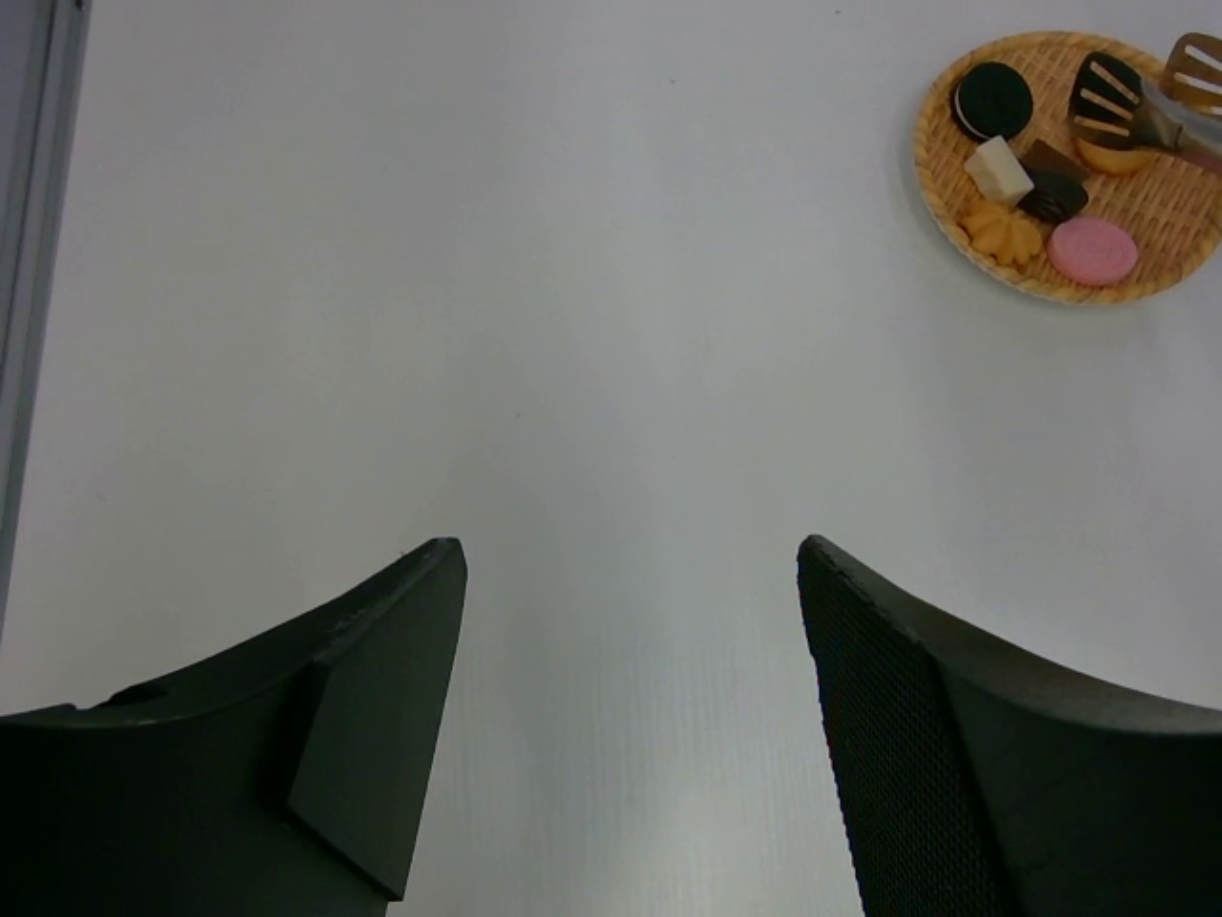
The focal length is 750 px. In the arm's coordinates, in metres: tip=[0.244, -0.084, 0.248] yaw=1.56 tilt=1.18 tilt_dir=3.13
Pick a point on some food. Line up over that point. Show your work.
Food: at (1003, 234)
Where the gripper would land: (628, 640)
Offset right in the image ≈ 0.198 m
Offset up in the image ≈ 0.207 m
Image right, in the arm's axes = (cos(yaw), sin(yaw)) = (cos(1.56), sin(1.56)) = (0.011, 1.000)
Image up, in the arm's axes = (-sin(yaw), cos(yaw)) = (-1.000, 0.011)
Move = offset right · image right + offset up · image up = 0.198 · (0.011, 1.000) + 0.207 · (-1.000, 0.011) = (-0.205, 0.200) m
Goal = tip + move = (0.244, -0.084) + (-0.205, 0.200) = (0.039, 0.116) m
Distance to move = √((-0.205)² + 0.200²) = 0.286 m
Lined up already (within 0.02 m)? 0.286 ≥ 0.02, so no
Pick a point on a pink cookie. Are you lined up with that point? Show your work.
Pink cookie: at (1093, 249)
Where the gripper would land: (628, 640)
Offset right in the image ≈ 0.249 m
Offset up in the image ≈ 0.204 m
Image right, in the arm's axes = (cos(yaw), sin(yaw)) = (cos(1.56), sin(1.56)) = (0.011, 1.000)
Image up, in the arm's axes = (-sin(yaw), cos(yaw)) = (-1.000, 0.011)
Move = offset right · image right + offset up · image up = 0.249 · (0.011, 1.000) + 0.204 · (-1.000, 0.011) = (-0.201, 0.251) m
Goal = tip + move = (0.244, -0.084) + (-0.201, 0.251) = (0.043, 0.167) m
Distance to move = √((-0.201)² + 0.251²) = 0.322 m
Lined up (within 0.02 m)? 0.322 ≥ 0.02, so no
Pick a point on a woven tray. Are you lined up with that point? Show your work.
Woven tray: at (1169, 205)
Where the gripper would land: (628, 640)
Offset right in the image ≈ 0.301 m
Offset up in the image ≈ 0.236 m
Image right, in the arm's axes = (cos(yaw), sin(yaw)) = (cos(1.56), sin(1.56)) = (0.011, 1.000)
Image up, in the arm's axes = (-sin(yaw), cos(yaw)) = (-1.000, 0.011)
Move = offset right · image right + offset up · image up = 0.301 · (0.011, 1.000) + 0.236 · (-1.000, 0.011) = (-0.233, 0.304) m
Goal = tip + move = (0.244, -0.084) + (-0.233, 0.304) = (0.011, 0.220) m
Distance to move = √((-0.233)² + 0.304²) = 0.383 m
Lined up (within 0.02 m)? 0.383 ≥ 0.02, so no
